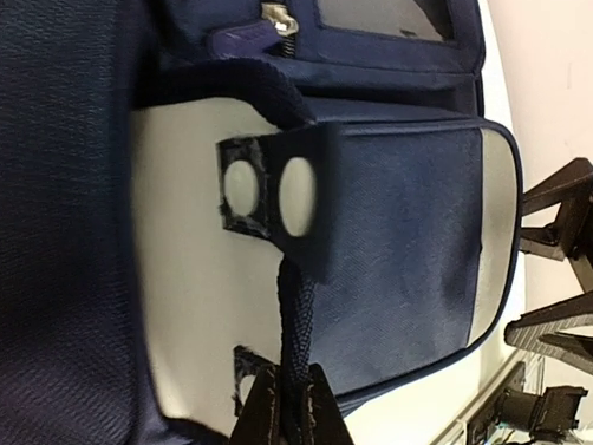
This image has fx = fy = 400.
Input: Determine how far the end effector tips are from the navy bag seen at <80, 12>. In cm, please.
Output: 11.0 centimetres.
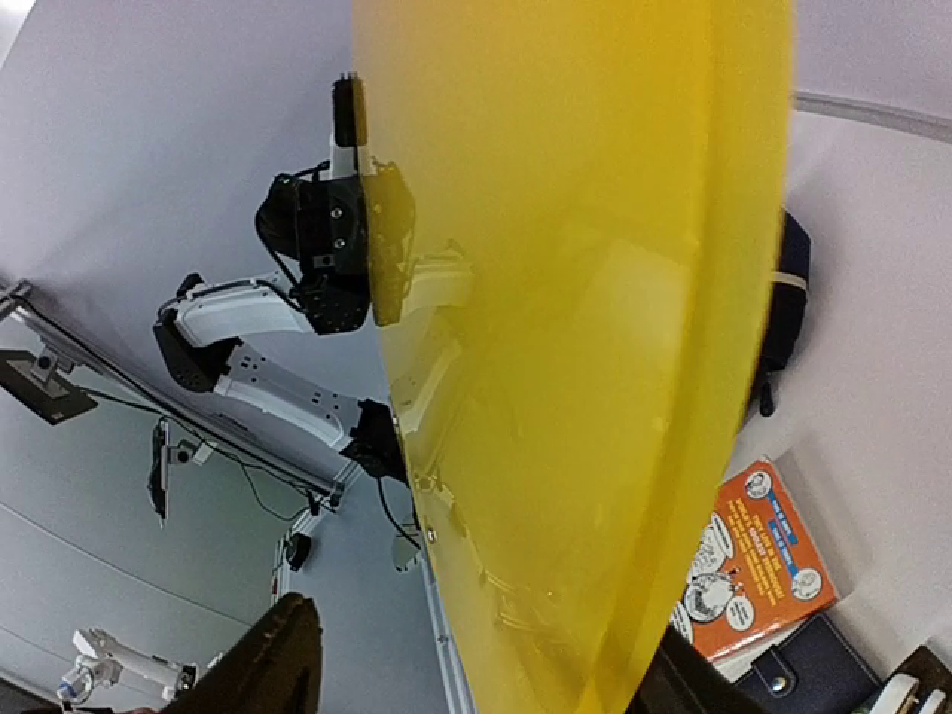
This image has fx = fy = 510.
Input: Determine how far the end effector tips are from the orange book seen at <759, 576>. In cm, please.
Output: 31.8 centimetres.
